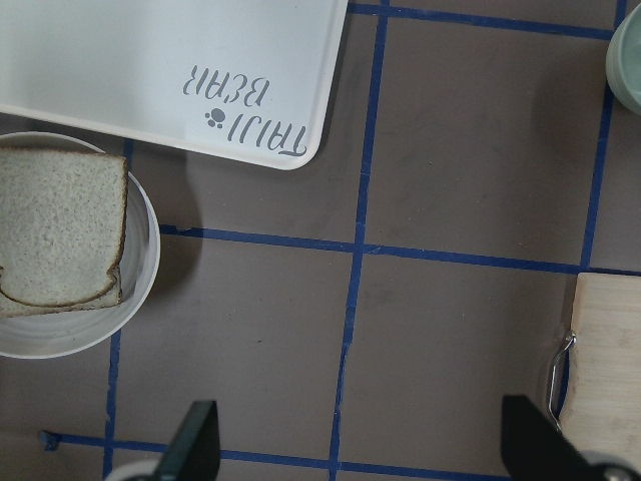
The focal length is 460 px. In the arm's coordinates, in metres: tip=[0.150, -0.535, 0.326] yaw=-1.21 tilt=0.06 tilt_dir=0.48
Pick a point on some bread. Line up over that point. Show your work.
Bread: at (63, 199)
Where the gripper would land: (337, 285)
Offset right in the image ≈ -0.237 m
Offset up in the image ≈ 0.091 m
Image right, in the arm's axes = (cos(yaw), sin(yaw)) = (cos(-1.21), sin(-1.21)) = (0.353, -0.936)
Image up, in the arm's axes = (-sin(yaw), cos(yaw)) = (0.936, 0.353)
Move = offset right × image right + offset up × image up = -0.237 × (0.353, -0.936) + 0.091 × (0.936, 0.353) = (0.002, 0.254) m
Goal = tip + move = (0.150, -0.535) + (0.002, 0.254) = (0.152, -0.281) m
Length of the move = √(0.002² + 0.254²) = 0.254 m
Lined up to begin with (within 0.02 m)? 0.254 ≥ 0.02, so no
